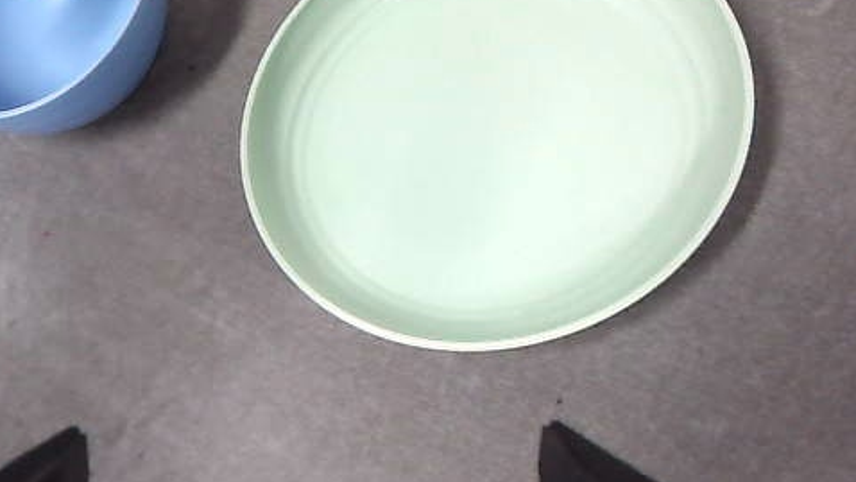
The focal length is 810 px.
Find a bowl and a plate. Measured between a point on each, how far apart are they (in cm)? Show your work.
Bowl: pixel (40, 0), depth ≈ 43.5 cm
Plate: pixel (496, 119), depth ≈ 34.2 cm
Gap across the image ≈ 23.8 cm
Depth gap = 43.5 - 34.2 = 9.3 cm
Total distance = √(gap across the image² + depth gap²) = √(23.8² + 9.3²) = 25.6 cm
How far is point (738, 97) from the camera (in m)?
0.295
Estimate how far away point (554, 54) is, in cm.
34.3
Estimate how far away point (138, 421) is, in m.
0.352
